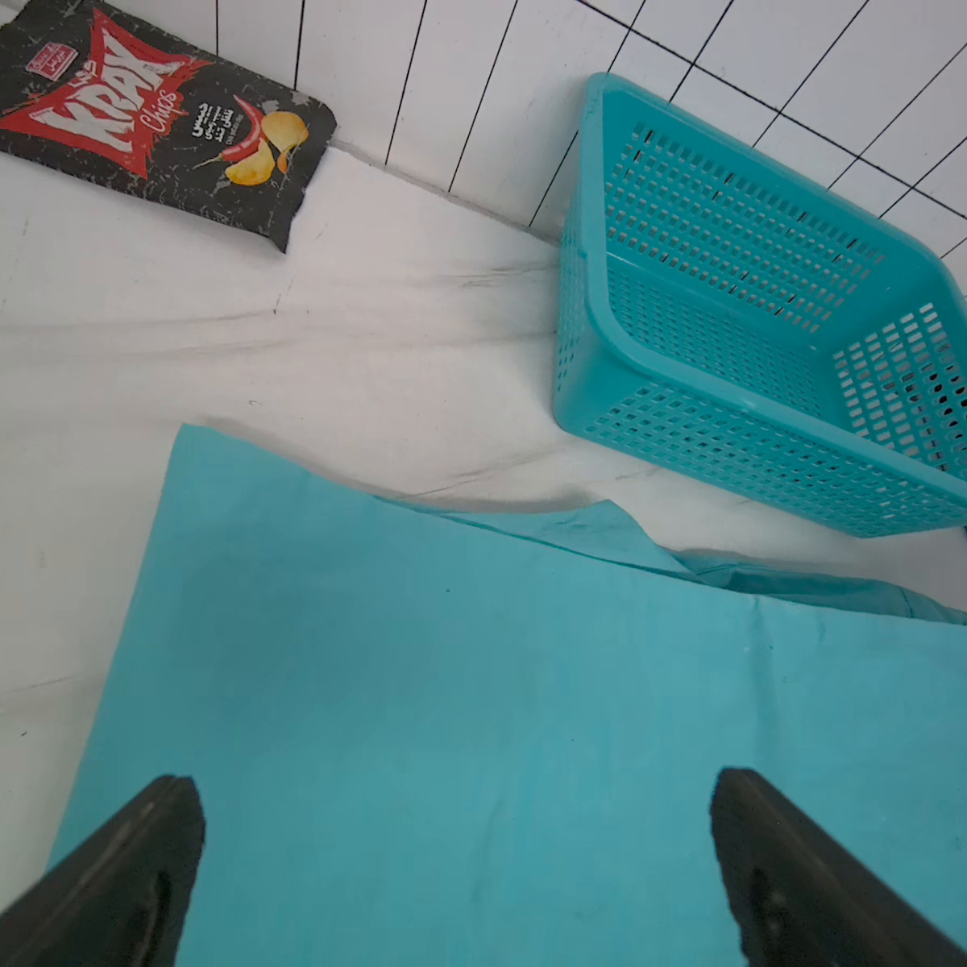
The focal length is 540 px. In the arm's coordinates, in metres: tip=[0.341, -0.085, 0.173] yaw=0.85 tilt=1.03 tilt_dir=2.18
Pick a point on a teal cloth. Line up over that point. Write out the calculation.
Teal cloth: pixel (454, 713)
Going straight down, the gripper lands at: (292, 801)
Error right in the picture ≈ 0.068 m
Error up in the picture ≈ 0.033 m
Picture right, in the arm's axes = (cos(yaw), sin(yaw)) = (cos(0.85), sin(0.85)) = (0.660, 0.751)
Picture up, in the arm's axes = (-sin(yaw), cos(yaw)) = (-0.751, 0.660)
Move = error right × picture right + error up × picture up = 0.068 × (0.660, 0.751) + 0.033 × (-0.751, 0.660) = (0.020, 0.073) m
Goal = tip + move = (0.341, -0.085) + (0.020, 0.073) = (0.361, -0.012) m
Distance to move = √(0.020² + 0.073²) = 0.076 m
Lined up before moving (within 0.02 m)? 0.076 ≥ 0.02, so no
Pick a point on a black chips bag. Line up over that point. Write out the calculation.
Black chips bag: pixel (84, 92)
Going straight down, the gripper lands at: (292, 801)
Error right in the picture ≈ -0.173 m
Error up in the picture ≈ 0.359 m
Picture right, in the arm's axes = (cos(yaw), sin(yaw)) = (cos(0.85), sin(0.85)) = (0.660, 0.751)
Picture up, in the arm's axes = (-sin(yaw), cos(yaw)) = (-0.751, 0.660)
Move = error right × picture right + error up × picture up = -0.173 × (0.660, 0.751) + 0.359 × (-0.751, 0.660) = (-0.384, 0.107) m
Goal = tip + move = (0.341, -0.085) + (-0.384, 0.107) = (-0.043, 0.022) m
Distance to move = √((-0.384)² + 0.107²) = 0.399 m
Lined up before moving (within 0.02 m)? 0.399 ≥ 0.02, so no
